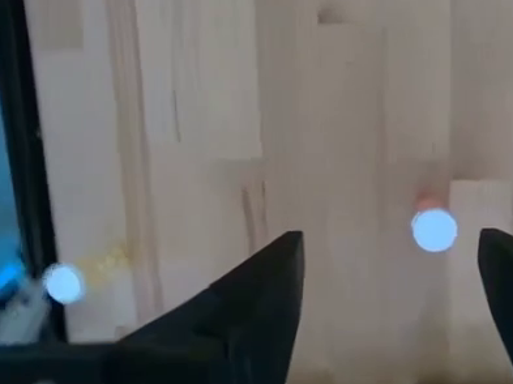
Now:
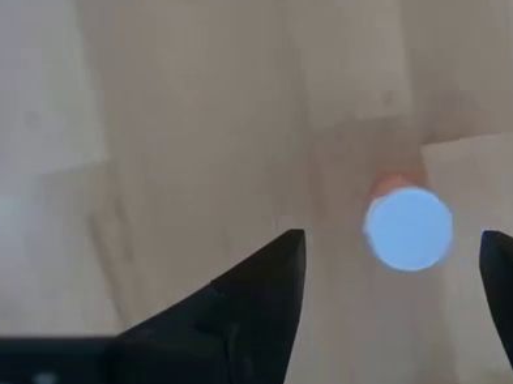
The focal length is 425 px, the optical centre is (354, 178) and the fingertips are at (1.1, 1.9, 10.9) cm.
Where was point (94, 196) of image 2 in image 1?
[248, 177]
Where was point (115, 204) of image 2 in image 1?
[260, 185]
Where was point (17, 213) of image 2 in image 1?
[202, 178]
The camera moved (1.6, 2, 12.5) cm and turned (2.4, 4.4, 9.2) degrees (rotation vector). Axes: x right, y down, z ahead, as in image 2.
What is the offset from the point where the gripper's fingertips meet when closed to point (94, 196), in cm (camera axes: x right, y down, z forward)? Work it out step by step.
In image 1: (248, 177)
Lens distortion: small
Without the rotation = (248, 177) rotated by (-2.4, -4.4, -9.2) degrees = (215, 215)
Parallax in x = 215 - 94 = 121 px
Pixels from centre = 215 - 354 = -139 px
Depth = (focal length * move right - pixels from centre * move ahead) / parallax = (425 * 1.6 - (-139) * 12.5) / 121 = (680 - (-1737.5)) / 121 = 2417.5 / 121 = 20.0 cm
Right of the camera ~ -12.4 cm
Down from the camera ~ 0.8 cm
From the fingertips = (right, down, depth) - fingertips = (-12.4, 0.8, 20.0) - (1.1, 1.9, 10.9) = (-13.5, -1.1, 9.1) cm
Between the fingers? no
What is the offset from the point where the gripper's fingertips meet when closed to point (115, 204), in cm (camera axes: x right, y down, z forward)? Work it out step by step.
In image 1: (260, 185)
Lens distortion: small
Without the rotation = (260, 185) rotated by (-2.4, -4.4, -9.2) degrees = (229, 221)
Parallax in x = 229 - 115 = 114 px
Pixels from centre = 229 - 354 = -125 px
Depth = (focal length * move right - pixels from centre * move ahead) / parallax = (425 * 1.6 - (-125) * 12.5) / 114 = (680 - (-1562.5)) / 114 = 2242.5 / 114 = 19.7 cm
Right of the camera ~ -11.3 cm
Down from the camera ~ 1.2 cm
From the fingertips = (right, down, depth) - fingertips = (-11.3, 1.2, 19.7) - (1.1, 1.9, 10.9) = (-12.4, -0.7, 8.8) cm
Between the fingers? no
